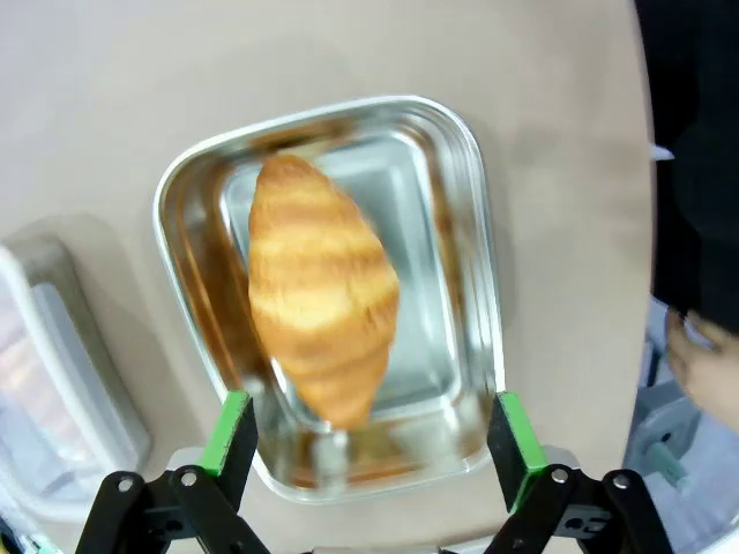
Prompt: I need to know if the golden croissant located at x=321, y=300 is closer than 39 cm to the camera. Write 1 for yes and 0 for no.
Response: 1

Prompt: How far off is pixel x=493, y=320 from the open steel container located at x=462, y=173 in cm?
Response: About 6.1 cm

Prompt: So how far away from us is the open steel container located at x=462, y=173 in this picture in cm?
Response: About 15.7 cm

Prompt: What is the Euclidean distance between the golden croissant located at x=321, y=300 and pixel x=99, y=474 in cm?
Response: About 22.8 cm

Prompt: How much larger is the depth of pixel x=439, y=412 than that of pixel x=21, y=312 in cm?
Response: About 7.7 cm

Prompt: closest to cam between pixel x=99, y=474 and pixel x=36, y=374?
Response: Pixel x=36, y=374

